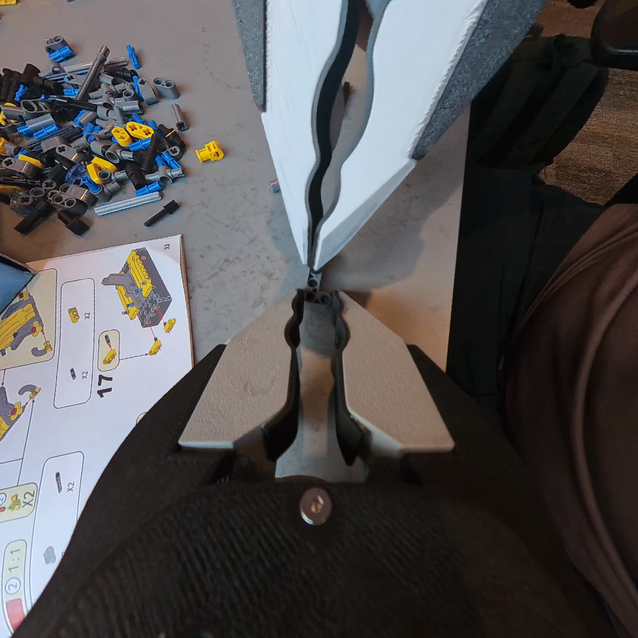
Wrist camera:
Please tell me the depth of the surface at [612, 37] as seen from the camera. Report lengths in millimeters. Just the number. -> 211
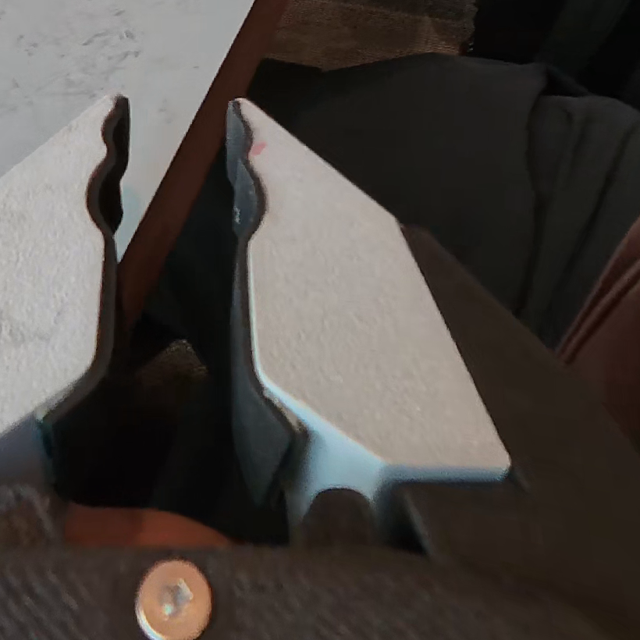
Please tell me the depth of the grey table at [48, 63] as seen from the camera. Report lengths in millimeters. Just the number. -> 176
